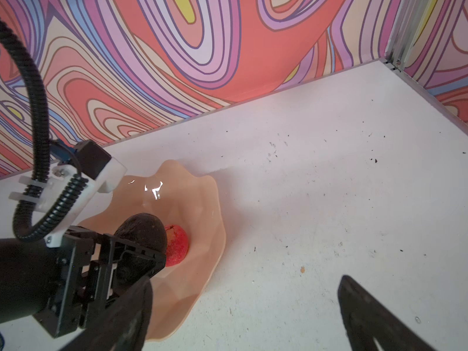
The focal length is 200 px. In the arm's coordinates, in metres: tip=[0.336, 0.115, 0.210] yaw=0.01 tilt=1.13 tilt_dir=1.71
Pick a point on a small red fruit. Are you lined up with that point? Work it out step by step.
Small red fruit: at (178, 240)
Going straight down, the gripper lands at: (279, 314)
Gap right in the image ≈ -0.143 m
Gap up in the image ≈ 0.090 m
Image right, in the arm's axes = (cos(yaw), sin(yaw)) = (cos(0.01), sin(0.01)) = (1.000, 0.010)
Image up, in the arm's axes = (-sin(yaw), cos(yaw)) = (-0.010, 1.000)
Move = gap right · image right + gap up · image up = -0.143 · (1.000, 0.010) + 0.090 · (-0.010, 1.000) = (-0.144, 0.089) m
Goal = tip + move = (0.336, 0.115) + (-0.144, 0.089) = (0.192, 0.204) m
Distance to move = √((-0.144)² + 0.089²) = 0.169 m
Lined up (within 0.02 m)? 0.169 ≥ 0.02, so no
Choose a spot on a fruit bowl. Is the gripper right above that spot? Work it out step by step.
Fruit bowl: at (176, 195)
Going straight down, the gripper lands at: (279, 314)
Gap right in the image ≈ -0.169 m
Gap up in the image ≈ 0.175 m
Image right, in the arm's axes = (cos(yaw), sin(yaw)) = (cos(0.01), sin(0.01)) = (1.000, 0.010)
Image up, in the arm's axes = (-sin(yaw), cos(yaw)) = (-0.010, 1.000)
Move = gap right · image right + gap up · image up = -0.169 · (1.000, 0.010) + 0.175 · (-0.010, 1.000) = (-0.171, 0.173) m
Goal = tip + move = (0.336, 0.115) + (-0.171, 0.173) = (0.165, 0.288) m
Distance to move = √((-0.171)² + 0.173²) = 0.243 m
Lined up (within 0.02 m)? 0.243 ≥ 0.02, so no
